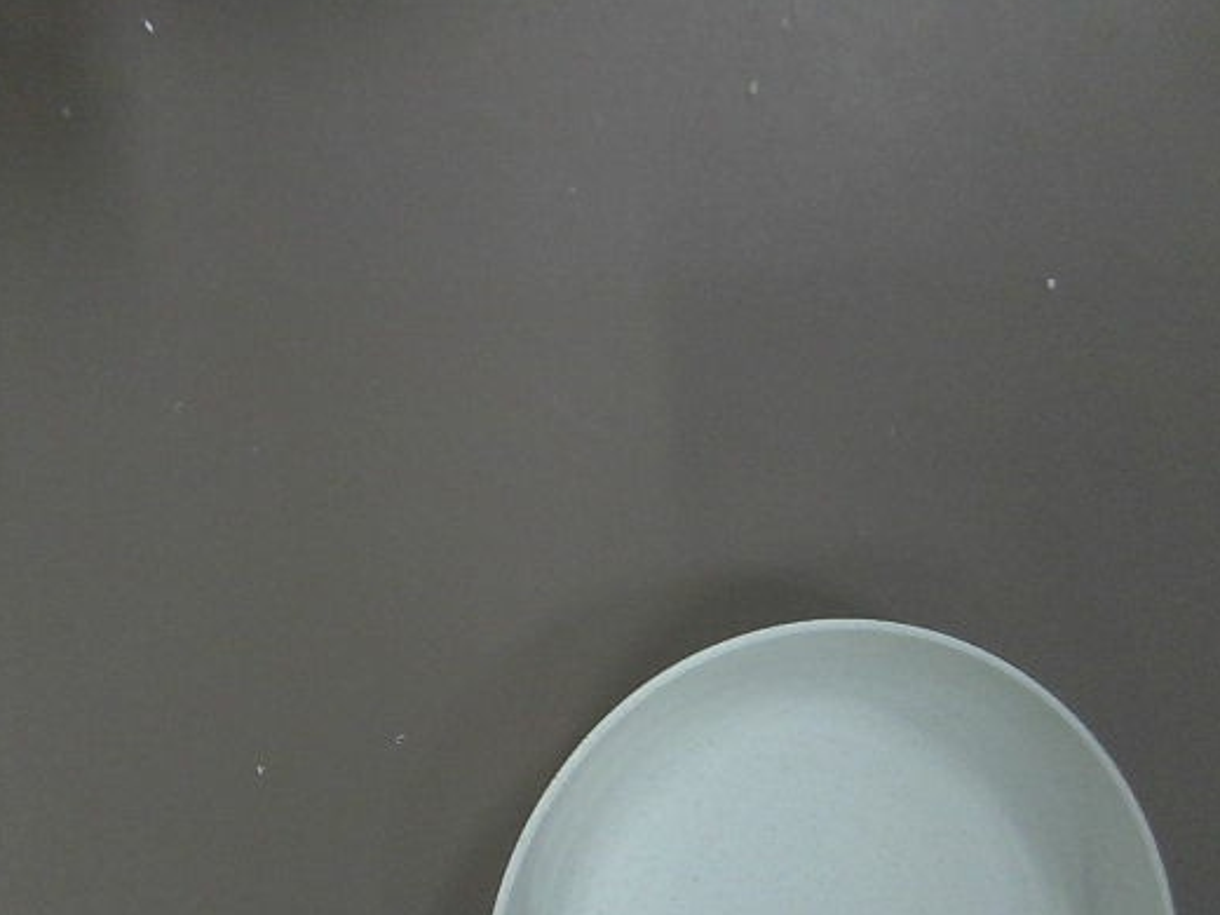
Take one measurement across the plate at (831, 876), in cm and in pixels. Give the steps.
Physical size ≈ 20.3 cm
Edges: (507, 863), (1162, 863)
Size in pixels = 1162 − 507 = 655 px
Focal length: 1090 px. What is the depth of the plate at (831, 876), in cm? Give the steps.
Depth = focal length × physical size / size in pixels = 1090 × 20.3 / 655 = 33.8 cm
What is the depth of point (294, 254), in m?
0.344
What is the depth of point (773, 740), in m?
0.338
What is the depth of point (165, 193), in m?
0.340
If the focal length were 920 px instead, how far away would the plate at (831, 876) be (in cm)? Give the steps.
Depth = focal length × physical size / size in pixels = 920 × 20.3 / 655 = 28.5 cm
